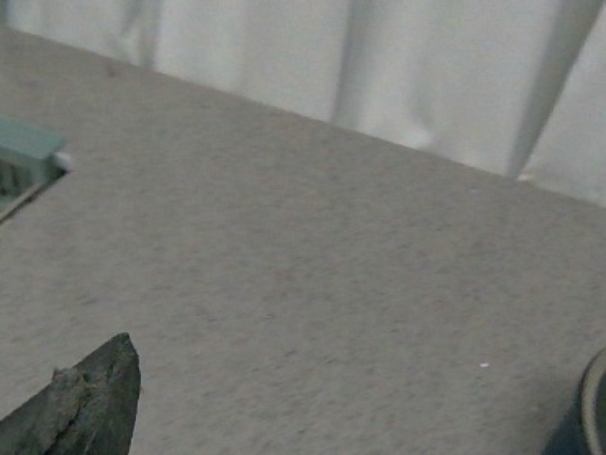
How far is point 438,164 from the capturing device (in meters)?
0.650

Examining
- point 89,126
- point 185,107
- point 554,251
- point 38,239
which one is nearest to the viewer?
point 38,239

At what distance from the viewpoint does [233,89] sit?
2.289 feet

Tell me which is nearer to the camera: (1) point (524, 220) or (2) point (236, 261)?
(2) point (236, 261)

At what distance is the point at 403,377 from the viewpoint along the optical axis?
0.431 meters

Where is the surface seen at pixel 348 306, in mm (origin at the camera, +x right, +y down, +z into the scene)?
(33, 58, 477)

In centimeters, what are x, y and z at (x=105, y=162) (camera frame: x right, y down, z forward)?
(-17.0, -5.6, 57.8)

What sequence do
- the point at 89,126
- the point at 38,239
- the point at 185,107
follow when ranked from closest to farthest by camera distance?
the point at 38,239 < the point at 89,126 < the point at 185,107

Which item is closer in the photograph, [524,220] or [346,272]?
[346,272]

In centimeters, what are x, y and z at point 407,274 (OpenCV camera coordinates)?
(8.3, 3.7, 51.4)

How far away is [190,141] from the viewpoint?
0.619 meters

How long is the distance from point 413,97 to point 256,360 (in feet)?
1.089

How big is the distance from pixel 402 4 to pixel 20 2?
0.425 meters

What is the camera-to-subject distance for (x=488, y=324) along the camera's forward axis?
481mm

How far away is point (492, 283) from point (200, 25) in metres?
0.387

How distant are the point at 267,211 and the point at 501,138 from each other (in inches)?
9.55

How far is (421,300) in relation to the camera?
492 mm

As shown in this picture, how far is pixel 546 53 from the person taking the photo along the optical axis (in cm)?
56.4

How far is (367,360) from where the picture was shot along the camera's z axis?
0.439m

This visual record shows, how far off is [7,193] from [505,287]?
1.469 ft

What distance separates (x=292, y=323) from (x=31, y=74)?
0.408m

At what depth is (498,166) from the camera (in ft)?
2.100
